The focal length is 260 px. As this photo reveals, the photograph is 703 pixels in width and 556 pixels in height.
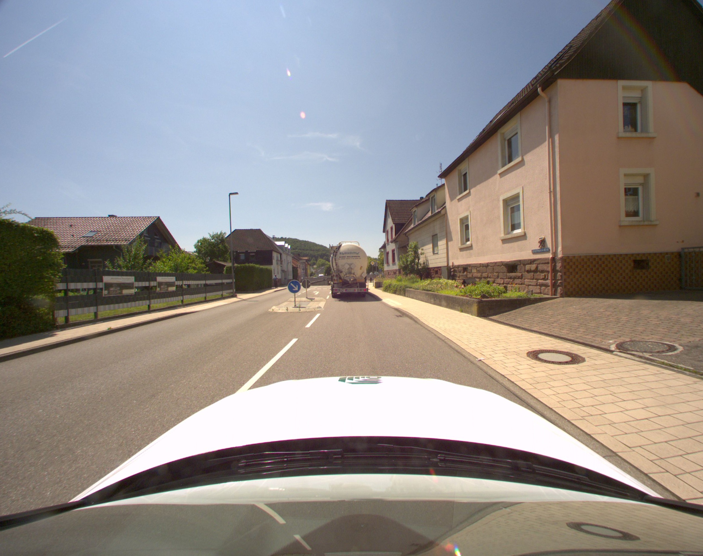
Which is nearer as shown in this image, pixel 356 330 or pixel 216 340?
pixel 216 340

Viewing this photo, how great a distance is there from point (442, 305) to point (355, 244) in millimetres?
7966

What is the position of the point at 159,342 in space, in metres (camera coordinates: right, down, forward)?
(-4.71, 1.55, 6.30)

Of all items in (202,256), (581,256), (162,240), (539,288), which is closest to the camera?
(581,256)

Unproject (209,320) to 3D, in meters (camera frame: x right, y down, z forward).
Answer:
(-5.34, 1.57, 9.57)

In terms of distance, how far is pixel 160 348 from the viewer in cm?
570

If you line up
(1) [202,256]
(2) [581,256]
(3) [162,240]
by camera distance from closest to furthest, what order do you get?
(2) [581,256]
(3) [162,240]
(1) [202,256]

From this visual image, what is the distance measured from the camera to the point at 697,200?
29.3 feet

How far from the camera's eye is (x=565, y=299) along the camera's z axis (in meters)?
8.15

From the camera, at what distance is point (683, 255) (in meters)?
8.84

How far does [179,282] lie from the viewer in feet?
45.1

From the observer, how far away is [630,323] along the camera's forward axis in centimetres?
541

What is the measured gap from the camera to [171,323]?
8912 millimetres

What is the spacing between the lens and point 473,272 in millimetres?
13940

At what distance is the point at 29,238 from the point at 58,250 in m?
0.86

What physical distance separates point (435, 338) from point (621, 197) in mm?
10964

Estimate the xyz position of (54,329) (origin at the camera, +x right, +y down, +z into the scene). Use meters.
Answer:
(-8.55, 1.49, 7.44)

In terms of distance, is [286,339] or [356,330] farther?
[356,330]

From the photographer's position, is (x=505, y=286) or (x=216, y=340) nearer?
(x=216, y=340)

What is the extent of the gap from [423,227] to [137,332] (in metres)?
18.8

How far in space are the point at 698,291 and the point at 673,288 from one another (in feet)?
3.03

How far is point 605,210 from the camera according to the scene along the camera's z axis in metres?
8.67

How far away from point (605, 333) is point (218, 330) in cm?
923
